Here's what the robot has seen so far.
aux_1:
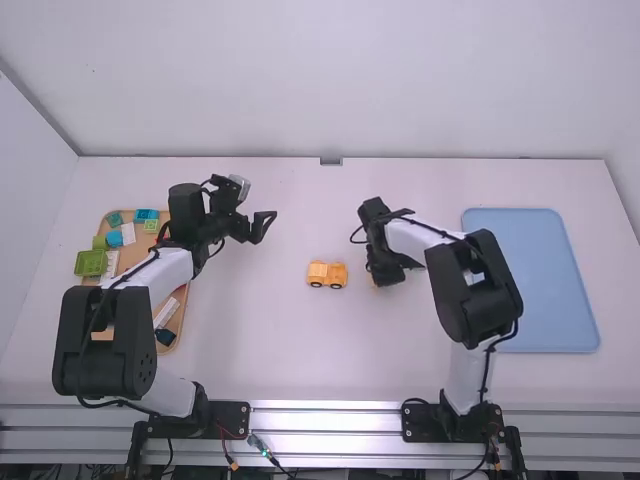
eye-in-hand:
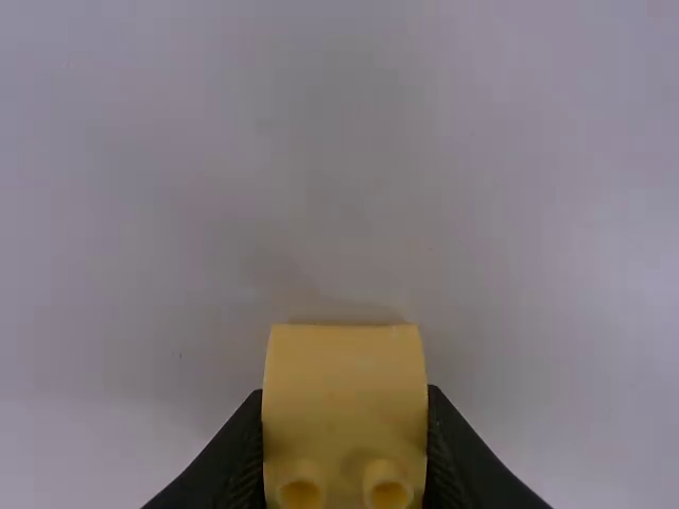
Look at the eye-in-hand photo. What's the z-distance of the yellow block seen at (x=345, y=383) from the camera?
Around 8 centimeters

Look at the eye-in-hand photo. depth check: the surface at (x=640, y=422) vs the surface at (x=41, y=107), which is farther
The surface at (x=640, y=422)

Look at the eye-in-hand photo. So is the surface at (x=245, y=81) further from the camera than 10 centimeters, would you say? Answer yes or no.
No

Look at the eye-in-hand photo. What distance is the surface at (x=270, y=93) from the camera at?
Around 8 centimeters

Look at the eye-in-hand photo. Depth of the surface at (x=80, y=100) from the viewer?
Around 8 centimeters

